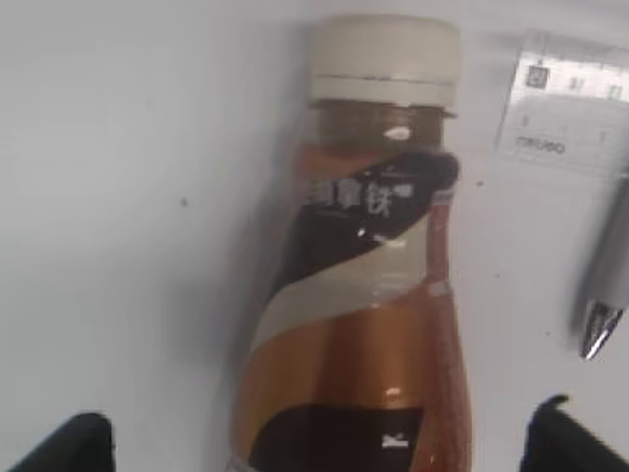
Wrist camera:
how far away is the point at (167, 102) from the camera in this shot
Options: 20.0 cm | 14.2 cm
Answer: 20.0 cm
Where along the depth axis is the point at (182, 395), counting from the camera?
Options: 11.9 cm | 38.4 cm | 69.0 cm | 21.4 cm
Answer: 21.4 cm
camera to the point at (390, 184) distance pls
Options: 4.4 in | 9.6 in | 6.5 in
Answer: 6.5 in
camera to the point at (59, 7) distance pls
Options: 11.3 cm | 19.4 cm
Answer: 19.4 cm
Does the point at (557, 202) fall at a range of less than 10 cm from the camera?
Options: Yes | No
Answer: No
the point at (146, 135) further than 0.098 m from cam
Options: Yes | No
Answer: Yes
